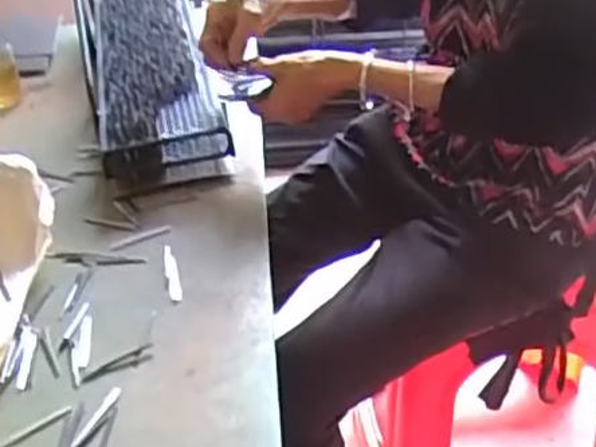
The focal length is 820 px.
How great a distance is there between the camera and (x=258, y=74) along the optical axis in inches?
35.89

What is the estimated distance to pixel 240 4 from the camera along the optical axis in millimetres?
1001

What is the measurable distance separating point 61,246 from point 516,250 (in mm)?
482

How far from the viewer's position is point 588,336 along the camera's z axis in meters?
1.032

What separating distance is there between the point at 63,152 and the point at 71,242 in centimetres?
29.0

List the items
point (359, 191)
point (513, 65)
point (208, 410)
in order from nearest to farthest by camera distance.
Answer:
point (208, 410) → point (513, 65) → point (359, 191)

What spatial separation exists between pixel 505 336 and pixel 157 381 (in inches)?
18.20

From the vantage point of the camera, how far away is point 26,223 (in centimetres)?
86.7

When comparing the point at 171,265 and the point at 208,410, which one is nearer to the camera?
the point at 208,410

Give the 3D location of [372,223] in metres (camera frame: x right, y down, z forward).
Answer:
(0.098, 0.001, 1.072)

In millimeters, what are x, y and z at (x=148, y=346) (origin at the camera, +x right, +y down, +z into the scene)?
(-134, 111, 724)

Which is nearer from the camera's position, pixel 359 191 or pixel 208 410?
pixel 208 410

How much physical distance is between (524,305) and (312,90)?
13.09 inches

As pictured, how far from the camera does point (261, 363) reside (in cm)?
70.1

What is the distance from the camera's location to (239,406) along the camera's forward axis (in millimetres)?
656

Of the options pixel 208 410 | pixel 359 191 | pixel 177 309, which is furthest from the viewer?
pixel 359 191

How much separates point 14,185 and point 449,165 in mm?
472

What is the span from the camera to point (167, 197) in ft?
3.140

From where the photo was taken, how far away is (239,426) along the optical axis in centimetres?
63.7

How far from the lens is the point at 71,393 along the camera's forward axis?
68.9 cm

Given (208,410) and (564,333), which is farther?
(564,333)

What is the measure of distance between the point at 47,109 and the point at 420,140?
1.911 ft

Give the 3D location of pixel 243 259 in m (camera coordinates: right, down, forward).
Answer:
(-0.056, 0.037, 0.833)
